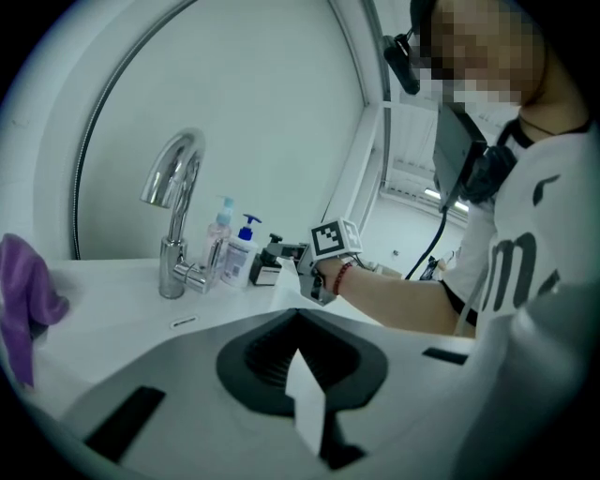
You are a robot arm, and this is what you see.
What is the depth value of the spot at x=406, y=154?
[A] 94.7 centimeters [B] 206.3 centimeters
[B]
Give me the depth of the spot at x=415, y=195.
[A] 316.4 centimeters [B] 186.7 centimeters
[A]
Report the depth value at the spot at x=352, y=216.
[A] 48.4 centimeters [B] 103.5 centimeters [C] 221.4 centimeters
[C]
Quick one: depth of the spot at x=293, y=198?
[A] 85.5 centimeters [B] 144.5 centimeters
[A]
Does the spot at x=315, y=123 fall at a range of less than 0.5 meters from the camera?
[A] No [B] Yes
[A]
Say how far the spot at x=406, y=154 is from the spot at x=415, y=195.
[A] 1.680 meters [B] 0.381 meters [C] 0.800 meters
[A]
